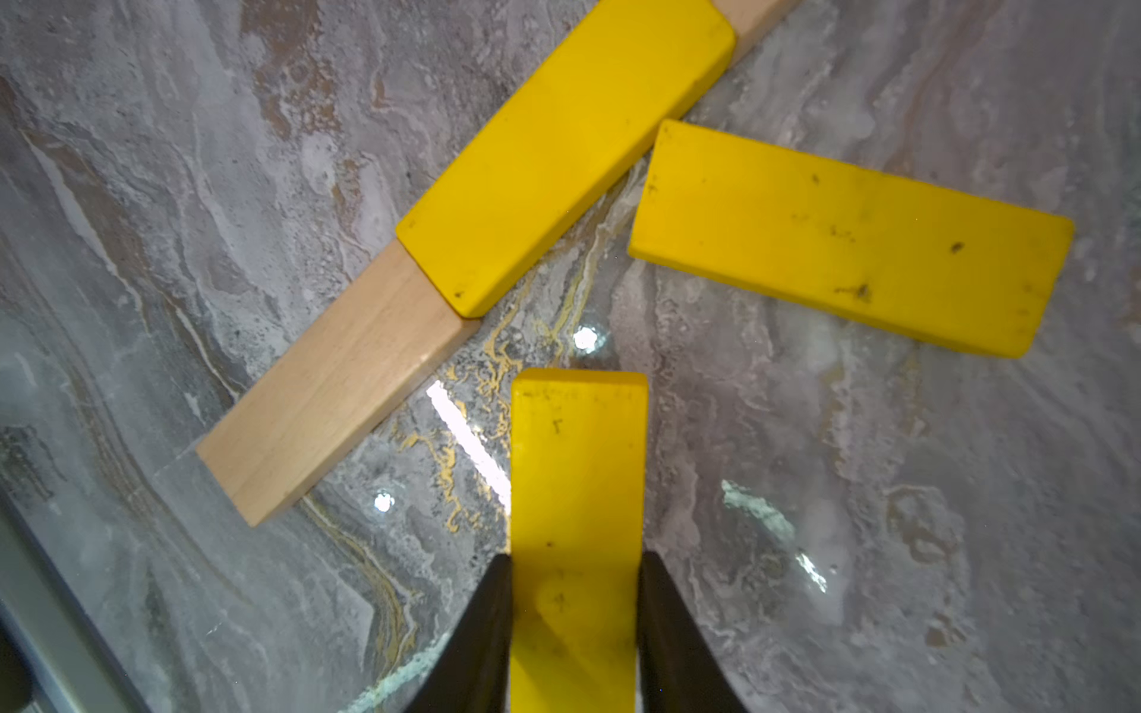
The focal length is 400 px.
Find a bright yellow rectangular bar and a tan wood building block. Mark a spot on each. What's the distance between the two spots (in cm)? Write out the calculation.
Bright yellow rectangular bar: pixel (576, 412), depth: about 8.6 cm
Tan wood building block: pixel (390, 328), depth: about 10.9 cm
Offset in the image plane: about 5.3 cm
Depth offset = 10.9 - 8.6 = 2.3 cm
Total distance = sqrt(offset in the image plane^2 + depth offset^2) = sqrt(5.3^2 + 2.3^2) = 5.8 cm
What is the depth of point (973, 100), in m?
0.099
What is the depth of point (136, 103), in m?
0.131
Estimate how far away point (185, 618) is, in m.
0.143
